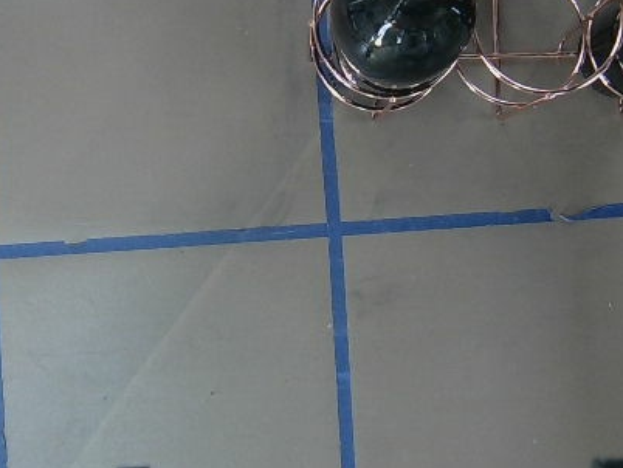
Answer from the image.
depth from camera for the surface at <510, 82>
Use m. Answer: 0.465 metres
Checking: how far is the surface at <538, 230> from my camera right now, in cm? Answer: 50.4 centimetres
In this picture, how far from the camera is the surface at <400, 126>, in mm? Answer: 501 millimetres
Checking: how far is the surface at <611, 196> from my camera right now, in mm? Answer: 503 millimetres
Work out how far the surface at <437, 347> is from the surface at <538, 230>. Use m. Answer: 0.109 metres
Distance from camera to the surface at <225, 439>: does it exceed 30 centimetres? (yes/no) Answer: Yes
